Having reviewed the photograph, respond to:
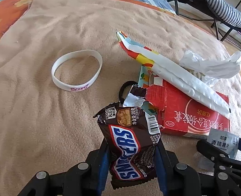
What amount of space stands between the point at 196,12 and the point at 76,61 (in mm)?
1892

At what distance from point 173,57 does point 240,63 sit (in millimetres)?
133

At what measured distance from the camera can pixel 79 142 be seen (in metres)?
0.140

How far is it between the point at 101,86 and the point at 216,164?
170 millimetres

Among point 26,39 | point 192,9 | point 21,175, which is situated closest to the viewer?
point 21,175

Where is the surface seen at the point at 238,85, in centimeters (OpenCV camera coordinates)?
(33.3, -4.1, 29.4)

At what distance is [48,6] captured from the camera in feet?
0.820

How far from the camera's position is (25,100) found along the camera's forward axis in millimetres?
145

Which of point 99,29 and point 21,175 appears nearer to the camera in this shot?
point 21,175

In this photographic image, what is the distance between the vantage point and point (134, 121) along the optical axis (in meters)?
0.101

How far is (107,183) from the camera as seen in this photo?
125 mm

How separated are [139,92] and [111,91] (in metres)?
0.071

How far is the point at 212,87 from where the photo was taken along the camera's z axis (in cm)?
24.3

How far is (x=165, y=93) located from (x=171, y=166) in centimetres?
10.6

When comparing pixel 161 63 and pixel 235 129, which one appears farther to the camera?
pixel 235 129

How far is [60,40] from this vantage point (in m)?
0.202

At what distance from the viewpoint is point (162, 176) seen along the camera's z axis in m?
0.073

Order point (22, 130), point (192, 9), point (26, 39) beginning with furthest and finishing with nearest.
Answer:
point (192, 9)
point (26, 39)
point (22, 130)

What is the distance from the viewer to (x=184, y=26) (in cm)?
35.3

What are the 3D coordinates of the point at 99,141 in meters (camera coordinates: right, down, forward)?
(-0.023, 0.047, 0.145)

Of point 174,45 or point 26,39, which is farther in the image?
point 174,45

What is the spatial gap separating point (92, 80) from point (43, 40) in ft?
0.403

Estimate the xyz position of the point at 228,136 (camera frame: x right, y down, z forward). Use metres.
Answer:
(0.152, 0.054, 0.151)
